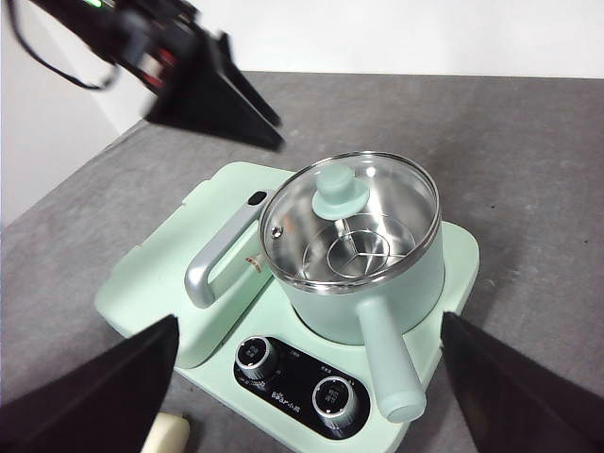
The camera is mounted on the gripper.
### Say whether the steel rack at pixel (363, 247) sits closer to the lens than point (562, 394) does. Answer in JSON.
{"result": false}

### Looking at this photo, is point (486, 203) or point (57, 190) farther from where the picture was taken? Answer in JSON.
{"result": "point (57, 190)"}

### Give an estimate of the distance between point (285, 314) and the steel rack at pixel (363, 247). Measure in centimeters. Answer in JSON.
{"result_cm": 10.5}

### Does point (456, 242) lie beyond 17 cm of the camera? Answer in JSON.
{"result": true}

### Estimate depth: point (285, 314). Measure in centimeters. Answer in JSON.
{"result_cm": 41.6}

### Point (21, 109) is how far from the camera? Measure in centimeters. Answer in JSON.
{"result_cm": 130.7}

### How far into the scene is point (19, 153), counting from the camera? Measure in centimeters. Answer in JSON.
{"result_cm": 133.3}

